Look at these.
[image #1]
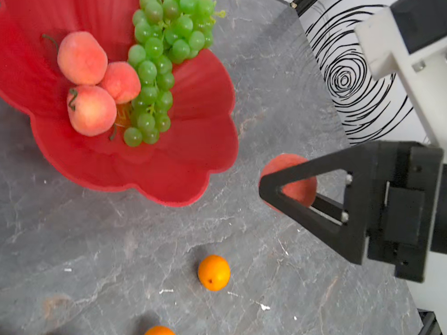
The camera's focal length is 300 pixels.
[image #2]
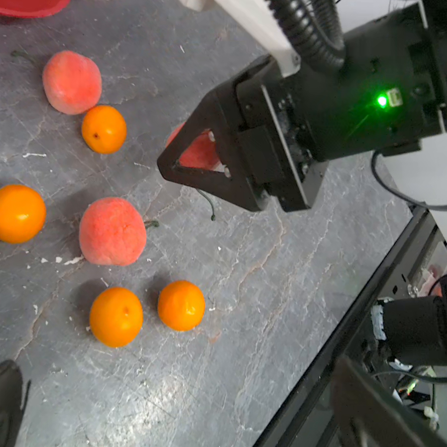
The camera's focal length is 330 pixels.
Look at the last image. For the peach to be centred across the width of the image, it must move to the right.
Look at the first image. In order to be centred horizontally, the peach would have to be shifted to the right.
